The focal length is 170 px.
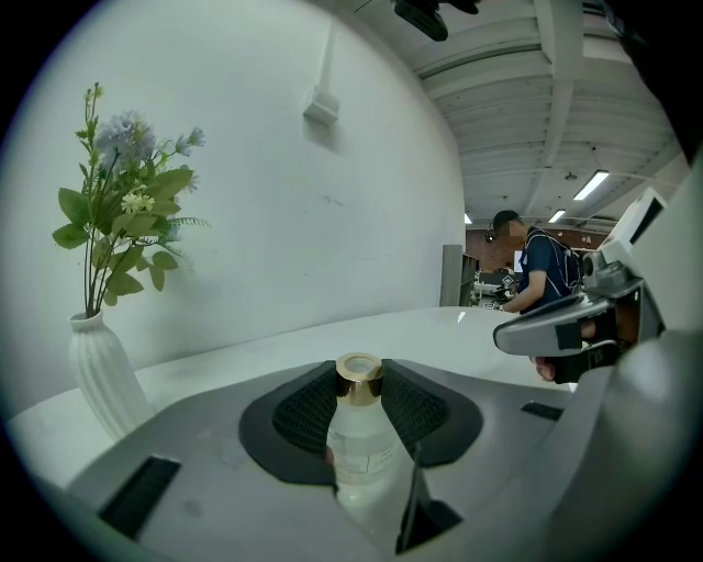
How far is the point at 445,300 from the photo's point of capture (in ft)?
3.27

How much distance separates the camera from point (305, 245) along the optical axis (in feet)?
1.15

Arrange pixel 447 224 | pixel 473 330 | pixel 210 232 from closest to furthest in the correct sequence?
pixel 210 232 < pixel 473 330 < pixel 447 224

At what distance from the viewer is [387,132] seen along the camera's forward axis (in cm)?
51.1

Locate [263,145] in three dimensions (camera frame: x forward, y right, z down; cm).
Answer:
(25.2, -18.1, -27.1)

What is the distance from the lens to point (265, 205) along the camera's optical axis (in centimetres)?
28.0

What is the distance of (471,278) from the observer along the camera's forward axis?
133.2 cm

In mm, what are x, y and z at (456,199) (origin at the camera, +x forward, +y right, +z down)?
(1233, 894, -716)

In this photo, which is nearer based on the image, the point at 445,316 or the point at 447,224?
the point at 445,316

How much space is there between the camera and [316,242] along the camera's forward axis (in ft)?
1.21

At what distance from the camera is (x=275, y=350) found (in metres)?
0.27

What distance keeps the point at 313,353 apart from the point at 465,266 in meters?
1.21

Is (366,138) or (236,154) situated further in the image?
(366,138)

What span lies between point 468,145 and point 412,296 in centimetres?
223.2

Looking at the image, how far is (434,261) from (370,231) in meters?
0.56

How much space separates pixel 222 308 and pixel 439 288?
108.0 centimetres

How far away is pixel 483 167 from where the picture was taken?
178.2 centimetres

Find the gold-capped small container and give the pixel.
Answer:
(357,453)
